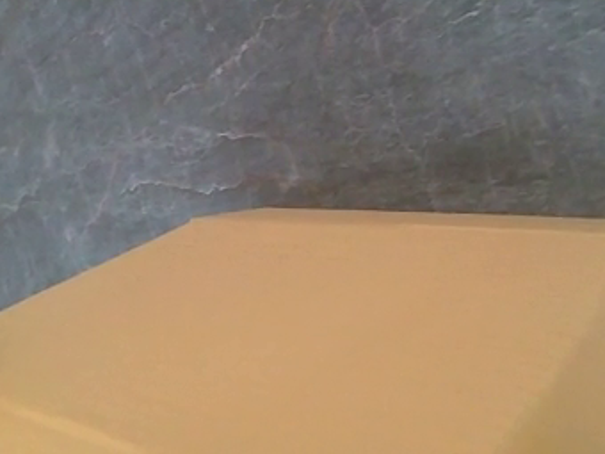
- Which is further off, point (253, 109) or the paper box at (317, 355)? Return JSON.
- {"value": "point (253, 109)"}
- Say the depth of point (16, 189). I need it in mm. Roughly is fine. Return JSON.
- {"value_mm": 380}
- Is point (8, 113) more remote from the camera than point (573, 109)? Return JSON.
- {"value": true}
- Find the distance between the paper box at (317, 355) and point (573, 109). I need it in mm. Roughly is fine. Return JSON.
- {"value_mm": 110}
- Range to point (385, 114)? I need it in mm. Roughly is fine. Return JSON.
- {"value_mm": 230}
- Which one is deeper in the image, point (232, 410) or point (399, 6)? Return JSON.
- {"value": "point (399, 6)"}
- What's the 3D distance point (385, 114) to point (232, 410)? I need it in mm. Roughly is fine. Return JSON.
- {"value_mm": 134}
